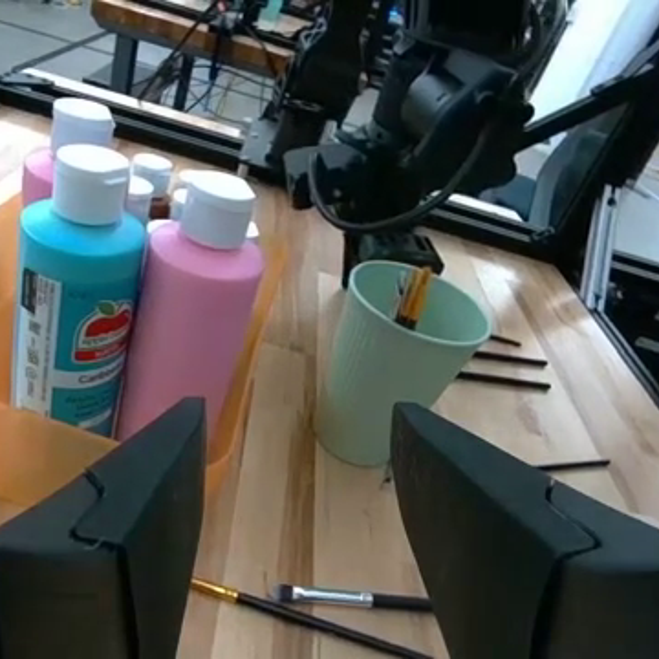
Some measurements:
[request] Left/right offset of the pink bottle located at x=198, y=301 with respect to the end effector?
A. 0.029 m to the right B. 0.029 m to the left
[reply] B
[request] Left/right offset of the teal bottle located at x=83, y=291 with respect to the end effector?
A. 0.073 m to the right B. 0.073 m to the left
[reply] B
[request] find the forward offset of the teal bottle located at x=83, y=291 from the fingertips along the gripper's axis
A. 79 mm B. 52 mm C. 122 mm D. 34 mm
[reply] C
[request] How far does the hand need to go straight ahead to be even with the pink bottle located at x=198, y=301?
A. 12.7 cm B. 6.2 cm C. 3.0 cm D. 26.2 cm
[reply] A
